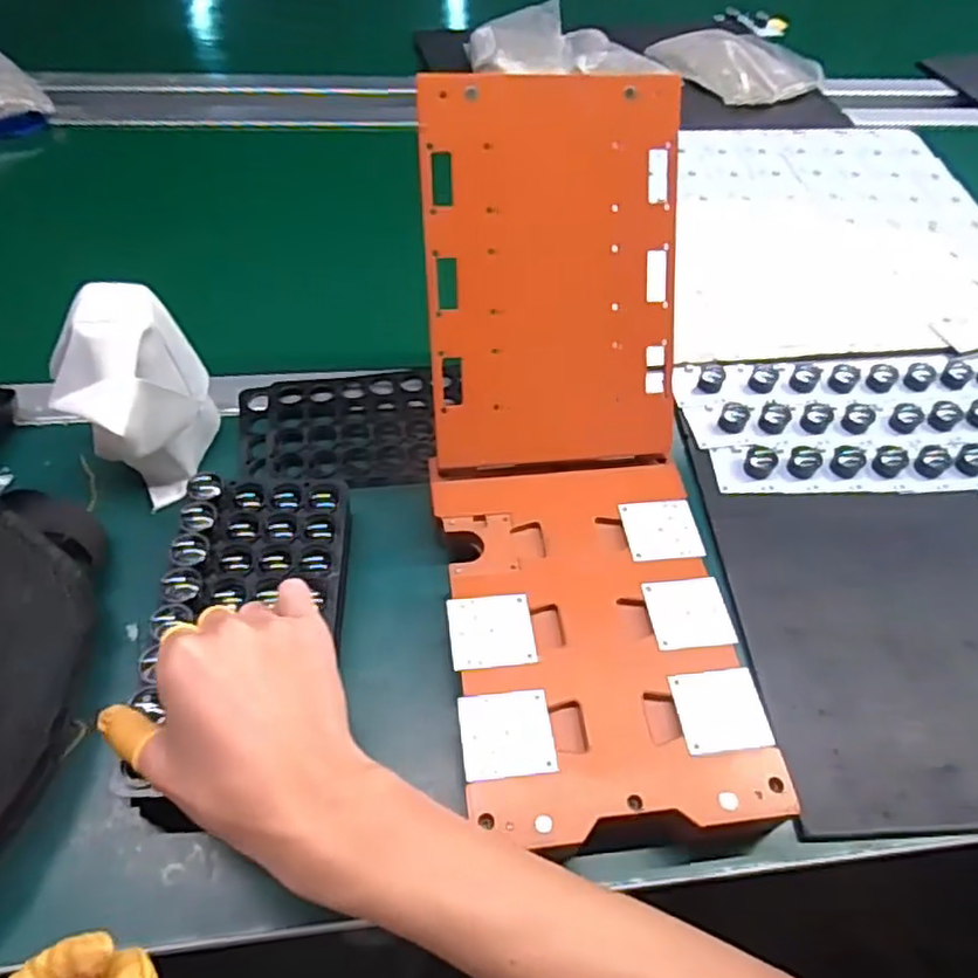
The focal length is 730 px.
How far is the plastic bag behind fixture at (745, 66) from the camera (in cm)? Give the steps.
Endpoints: (645, 50), (824, 79)
Actual span ≈ 22.9 cm
Span in the image = √((824 - 645)² + (79 - 50)²) = 181 px
Distance from the camera = focal length · actual span / span in the image = 730 · 22.9 / 181 = 92.4 cm
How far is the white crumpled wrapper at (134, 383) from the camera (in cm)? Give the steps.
Endpoints: (67, 314), (205, 456)
Actual span ≈ 12.9 cm
Span in the image = √((205 - 67)² + (456 - 314)²) = 198 px
Distance from the camera = focal length · actual span / span in the image = 730 · 12.9 / 198 = 47.6 cm
